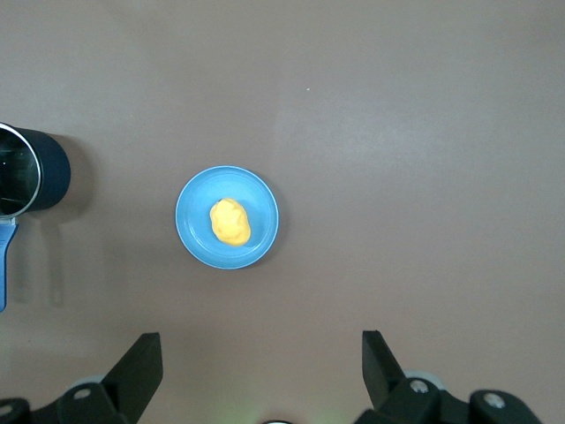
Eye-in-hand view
point (503, 410)-point (401, 295) closer to camera: Point (503, 410).
nearer the camera, point (138, 382) or point (199, 171): Point (138, 382).
range to point (451, 268): 66 centimetres.
estimated depth of point (202, 333): 71 centimetres.
point (117, 339) observed depth: 72 centimetres.
direct distance point (138, 382)–point (401, 295): 62 centimetres.
d(point (199, 171), point (117, 339)): 40 centimetres.
